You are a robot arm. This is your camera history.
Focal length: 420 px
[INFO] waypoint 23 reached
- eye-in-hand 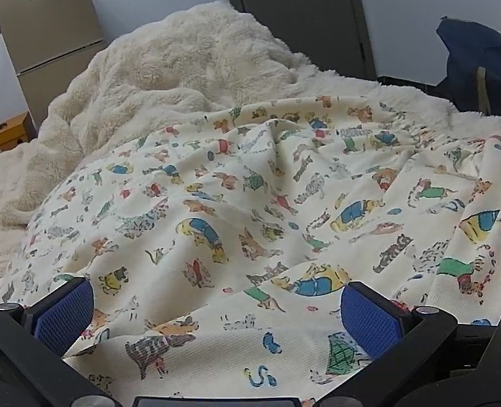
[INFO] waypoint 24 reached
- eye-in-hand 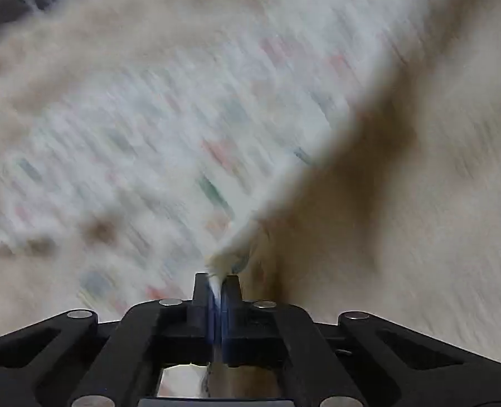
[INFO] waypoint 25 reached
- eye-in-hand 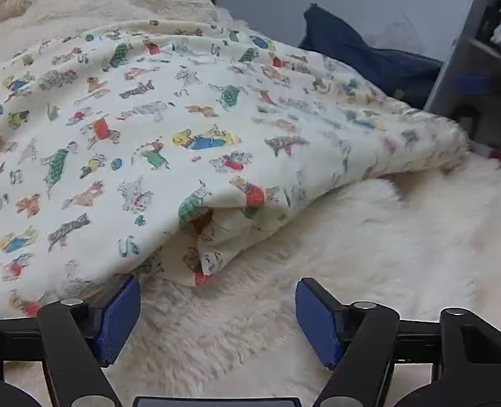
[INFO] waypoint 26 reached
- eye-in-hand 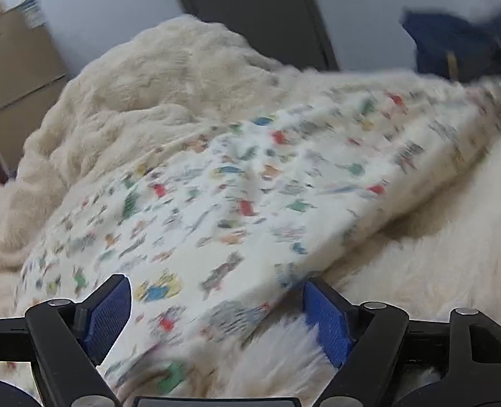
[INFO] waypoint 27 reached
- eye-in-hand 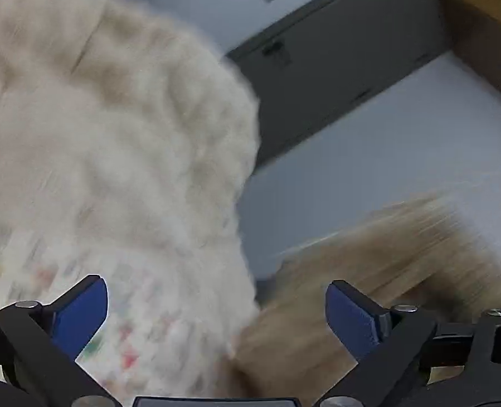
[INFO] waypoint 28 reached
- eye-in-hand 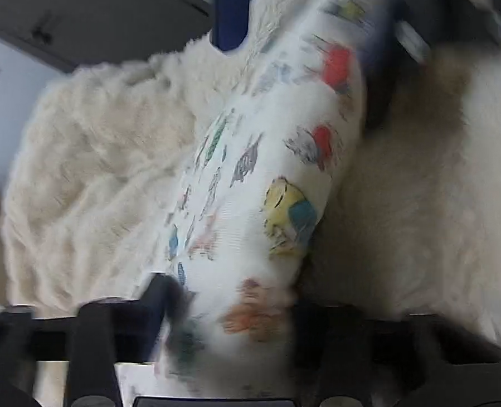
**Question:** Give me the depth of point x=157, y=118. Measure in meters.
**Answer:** 0.535 metres.

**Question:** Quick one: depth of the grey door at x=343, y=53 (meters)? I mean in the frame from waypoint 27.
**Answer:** 2.262 metres.

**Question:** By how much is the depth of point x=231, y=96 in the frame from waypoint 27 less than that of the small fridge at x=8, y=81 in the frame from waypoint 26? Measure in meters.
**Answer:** 0.525 metres.

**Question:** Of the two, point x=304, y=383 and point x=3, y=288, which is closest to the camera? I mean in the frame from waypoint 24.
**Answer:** Point x=304, y=383.

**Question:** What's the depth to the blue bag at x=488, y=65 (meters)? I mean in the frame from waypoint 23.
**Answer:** 1.163 metres.

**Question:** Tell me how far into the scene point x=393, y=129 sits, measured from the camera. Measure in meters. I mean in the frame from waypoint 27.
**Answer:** 2.360 metres.

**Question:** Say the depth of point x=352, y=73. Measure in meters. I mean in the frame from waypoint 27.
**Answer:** 2.371 metres.

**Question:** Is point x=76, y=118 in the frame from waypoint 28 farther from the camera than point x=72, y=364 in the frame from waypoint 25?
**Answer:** Yes.

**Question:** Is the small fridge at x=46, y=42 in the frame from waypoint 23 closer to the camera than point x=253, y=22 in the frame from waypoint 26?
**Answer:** Yes.

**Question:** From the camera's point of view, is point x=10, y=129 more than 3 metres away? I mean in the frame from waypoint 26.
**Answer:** No.

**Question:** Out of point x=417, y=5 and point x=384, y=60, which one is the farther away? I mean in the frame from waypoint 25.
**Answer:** Point x=417, y=5.

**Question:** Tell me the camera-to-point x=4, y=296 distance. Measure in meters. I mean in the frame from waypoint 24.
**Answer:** 0.273 metres.

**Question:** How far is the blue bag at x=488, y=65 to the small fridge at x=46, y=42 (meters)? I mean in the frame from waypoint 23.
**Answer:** 1.578 metres.

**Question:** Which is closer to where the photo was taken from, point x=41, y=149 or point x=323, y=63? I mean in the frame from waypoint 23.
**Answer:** Point x=41, y=149.

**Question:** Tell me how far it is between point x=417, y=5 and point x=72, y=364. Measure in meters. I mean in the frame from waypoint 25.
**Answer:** 1.897 metres.

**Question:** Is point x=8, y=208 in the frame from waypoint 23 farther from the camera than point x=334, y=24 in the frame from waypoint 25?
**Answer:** No.

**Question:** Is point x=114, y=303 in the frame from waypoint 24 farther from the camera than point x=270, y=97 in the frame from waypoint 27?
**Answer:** No.

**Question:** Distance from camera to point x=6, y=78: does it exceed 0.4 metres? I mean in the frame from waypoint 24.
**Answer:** Yes.

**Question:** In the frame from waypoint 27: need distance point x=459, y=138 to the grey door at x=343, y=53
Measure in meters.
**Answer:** 0.815 metres.

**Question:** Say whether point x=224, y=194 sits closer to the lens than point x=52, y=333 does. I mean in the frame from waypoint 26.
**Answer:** No.

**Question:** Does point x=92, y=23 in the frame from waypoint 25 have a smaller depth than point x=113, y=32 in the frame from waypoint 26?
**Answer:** Yes.

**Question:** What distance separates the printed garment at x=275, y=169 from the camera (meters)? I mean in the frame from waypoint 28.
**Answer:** 0.127 metres.

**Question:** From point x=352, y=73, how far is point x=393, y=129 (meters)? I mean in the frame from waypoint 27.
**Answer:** 0.413 metres.

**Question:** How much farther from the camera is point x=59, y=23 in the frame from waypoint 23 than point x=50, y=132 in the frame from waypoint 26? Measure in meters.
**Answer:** 0.695 metres.

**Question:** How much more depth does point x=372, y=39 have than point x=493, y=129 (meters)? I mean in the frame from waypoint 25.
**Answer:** 0.505 metres.

